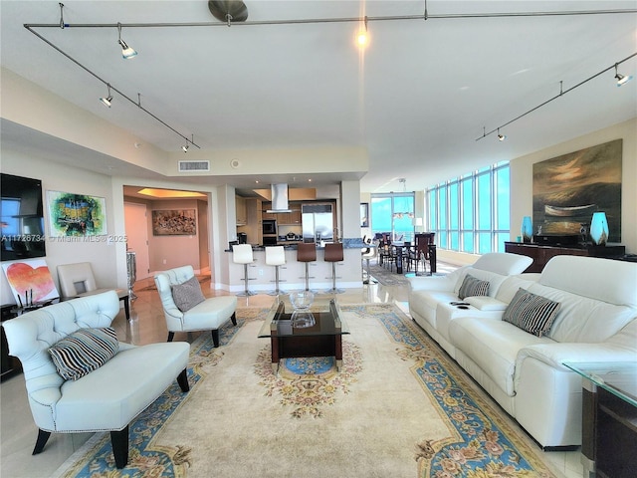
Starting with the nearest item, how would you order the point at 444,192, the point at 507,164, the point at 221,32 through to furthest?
1. the point at 221,32
2. the point at 507,164
3. the point at 444,192

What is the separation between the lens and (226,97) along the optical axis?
3029 millimetres

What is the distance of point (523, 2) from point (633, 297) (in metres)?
2.12

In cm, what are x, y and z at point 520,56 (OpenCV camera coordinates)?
(182, -165, 246)

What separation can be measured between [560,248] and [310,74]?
509 cm

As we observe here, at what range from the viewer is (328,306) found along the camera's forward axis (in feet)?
11.0

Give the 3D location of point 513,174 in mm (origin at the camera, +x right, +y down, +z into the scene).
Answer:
(4816, -1589, 6734)

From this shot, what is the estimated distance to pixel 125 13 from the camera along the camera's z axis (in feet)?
6.14

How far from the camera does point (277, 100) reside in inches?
123

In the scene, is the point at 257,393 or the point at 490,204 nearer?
the point at 257,393

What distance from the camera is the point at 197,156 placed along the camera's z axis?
5074 mm

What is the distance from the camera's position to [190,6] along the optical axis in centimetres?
183

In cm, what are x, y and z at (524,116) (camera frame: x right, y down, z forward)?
(292, -175, 387)

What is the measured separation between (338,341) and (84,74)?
137 inches

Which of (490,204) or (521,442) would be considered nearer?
(521,442)

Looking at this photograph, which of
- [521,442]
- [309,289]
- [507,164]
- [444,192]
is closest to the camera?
[521,442]

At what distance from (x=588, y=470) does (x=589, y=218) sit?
198 inches

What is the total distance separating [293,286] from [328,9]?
16.7 feet

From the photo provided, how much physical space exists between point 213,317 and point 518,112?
476 cm

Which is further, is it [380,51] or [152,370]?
[380,51]

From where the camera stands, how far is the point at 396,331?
3.51 meters

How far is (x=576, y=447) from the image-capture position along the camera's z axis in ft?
5.19

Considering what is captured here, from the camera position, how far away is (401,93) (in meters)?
3.03
